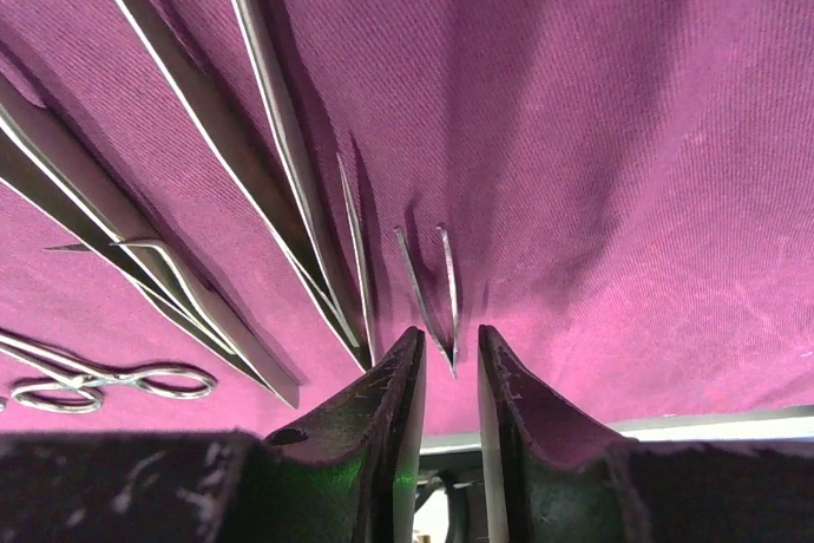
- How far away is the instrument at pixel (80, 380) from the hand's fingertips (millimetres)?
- My estimate: 124 millimetres.
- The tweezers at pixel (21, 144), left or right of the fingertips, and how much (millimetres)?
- Looks like 58 millimetres left.
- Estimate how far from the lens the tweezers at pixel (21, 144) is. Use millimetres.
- Around 71 millimetres.
